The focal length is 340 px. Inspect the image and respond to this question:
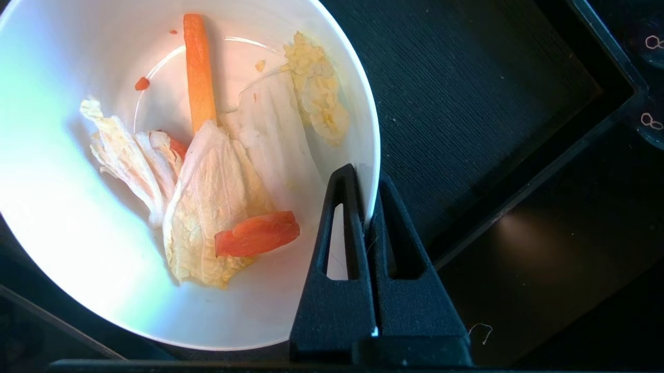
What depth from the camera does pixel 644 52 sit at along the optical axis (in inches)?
10.71
